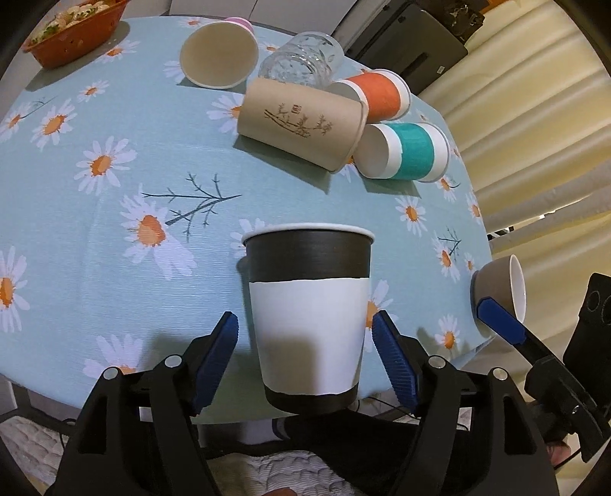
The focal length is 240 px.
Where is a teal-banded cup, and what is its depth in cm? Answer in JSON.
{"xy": [408, 152], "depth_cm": 19.1}
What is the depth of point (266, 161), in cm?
18.2
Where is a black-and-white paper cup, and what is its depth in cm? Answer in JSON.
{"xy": [308, 271], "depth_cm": 9.9}
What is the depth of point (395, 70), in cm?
80.3
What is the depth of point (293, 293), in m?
0.10
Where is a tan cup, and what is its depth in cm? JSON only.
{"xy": [319, 126], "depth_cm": 14.9}
